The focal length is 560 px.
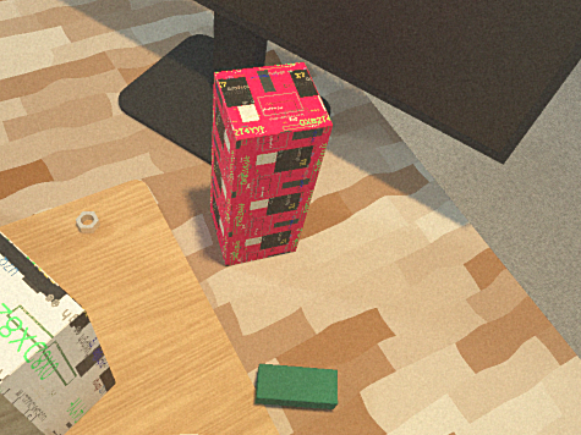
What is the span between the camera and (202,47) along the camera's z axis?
717 mm

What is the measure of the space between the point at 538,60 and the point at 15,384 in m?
0.425

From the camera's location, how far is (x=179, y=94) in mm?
667

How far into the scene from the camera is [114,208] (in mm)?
580

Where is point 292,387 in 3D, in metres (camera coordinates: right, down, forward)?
(0.002, 0.147, 0.486)

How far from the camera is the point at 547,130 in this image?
5.685 ft

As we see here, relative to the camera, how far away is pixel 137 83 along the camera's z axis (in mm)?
668

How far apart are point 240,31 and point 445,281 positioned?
343 mm

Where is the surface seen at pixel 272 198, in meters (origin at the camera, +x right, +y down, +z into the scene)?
(-0.016, -0.017, 0.480)

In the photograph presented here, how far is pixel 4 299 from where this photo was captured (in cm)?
34.9

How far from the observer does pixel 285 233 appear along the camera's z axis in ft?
1.782

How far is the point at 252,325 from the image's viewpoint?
53.5 centimetres

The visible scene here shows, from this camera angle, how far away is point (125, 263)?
54.9 centimetres

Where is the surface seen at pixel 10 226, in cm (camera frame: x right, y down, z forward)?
(-27.7, 0.9, 55.3)
